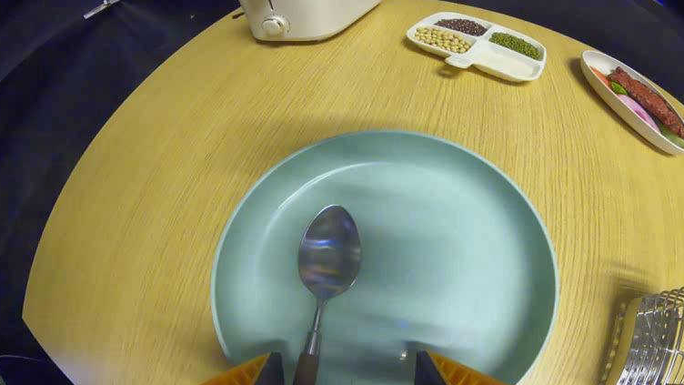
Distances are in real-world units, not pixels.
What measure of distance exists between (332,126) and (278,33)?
202 millimetres

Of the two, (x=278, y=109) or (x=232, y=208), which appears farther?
(x=278, y=109)

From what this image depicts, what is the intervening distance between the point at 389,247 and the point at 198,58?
16.80 inches

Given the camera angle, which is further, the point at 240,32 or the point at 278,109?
the point at 240,32

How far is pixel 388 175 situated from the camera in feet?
0.649

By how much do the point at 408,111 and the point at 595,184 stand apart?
0.179m

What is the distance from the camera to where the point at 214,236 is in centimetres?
20.1

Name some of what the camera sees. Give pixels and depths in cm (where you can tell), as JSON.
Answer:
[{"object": "spoon", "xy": [317, 306], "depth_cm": 15.8}, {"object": "dish", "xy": [637, 98]}, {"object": "holder", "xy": [670, 347]}, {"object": "plate", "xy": [452, 269], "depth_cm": 16.4}]

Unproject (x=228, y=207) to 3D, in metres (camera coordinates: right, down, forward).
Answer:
(-0.084, 0.011, 0.212)

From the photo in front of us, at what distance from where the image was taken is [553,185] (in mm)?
193

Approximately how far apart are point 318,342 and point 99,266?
225 millimetres

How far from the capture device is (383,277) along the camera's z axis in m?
0.166

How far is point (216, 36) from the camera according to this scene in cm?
43.0

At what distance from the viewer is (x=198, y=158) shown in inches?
9.68

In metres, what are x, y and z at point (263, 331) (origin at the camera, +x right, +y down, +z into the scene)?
(-0.048, 0.092, 0.153)

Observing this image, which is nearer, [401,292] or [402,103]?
[401,292]

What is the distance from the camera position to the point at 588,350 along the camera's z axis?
122 mm

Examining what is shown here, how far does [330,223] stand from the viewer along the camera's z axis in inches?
7.16
